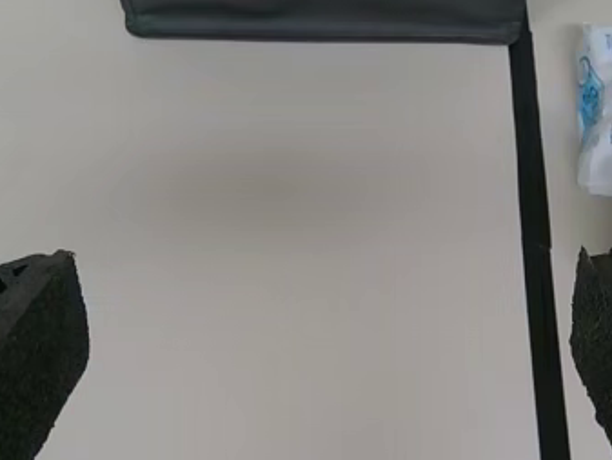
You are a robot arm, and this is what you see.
By my estimate, the point at (596, 277) is 4.0 in from the camera.
From the viewpoint of this photo, the point at (398, 157) is 19.6 in away.
Taking depth into account, the point at (133, 317) and the point at (398, 157) are 8.1 in apart.
Relative to the camera, the point at (133, 317) sits at a depth of 18.3 in.
For the point at (124, 215) versus the point at (327, 415), closer to the camera is the point at (327, 415).
The direct distance between the point at (523, 191) and the point at (124, 215) works out to 10.7 in.
